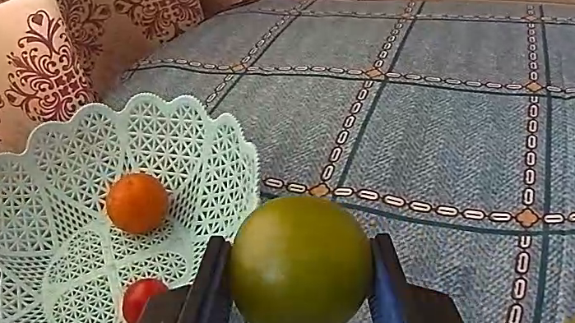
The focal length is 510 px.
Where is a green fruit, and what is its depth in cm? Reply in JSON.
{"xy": [302, 259], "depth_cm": 10.0}
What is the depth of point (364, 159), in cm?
32.1
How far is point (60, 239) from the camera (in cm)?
31.0
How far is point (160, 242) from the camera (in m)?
0.295
